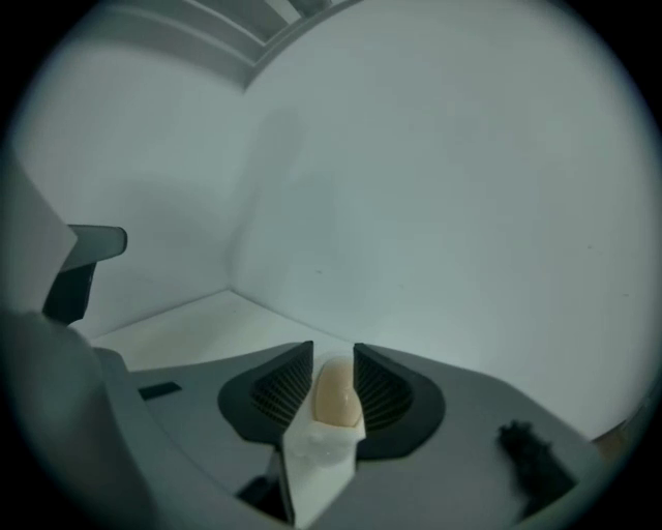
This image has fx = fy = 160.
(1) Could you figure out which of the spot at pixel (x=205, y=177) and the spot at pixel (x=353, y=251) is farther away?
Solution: the spot at pixel (x=205, y=177)
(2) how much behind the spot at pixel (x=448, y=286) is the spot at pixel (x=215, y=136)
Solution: 14.7 cm
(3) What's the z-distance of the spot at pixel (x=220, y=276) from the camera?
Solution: 51.3 cm
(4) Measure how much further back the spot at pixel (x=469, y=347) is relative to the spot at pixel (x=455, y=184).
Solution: 3.1 cm
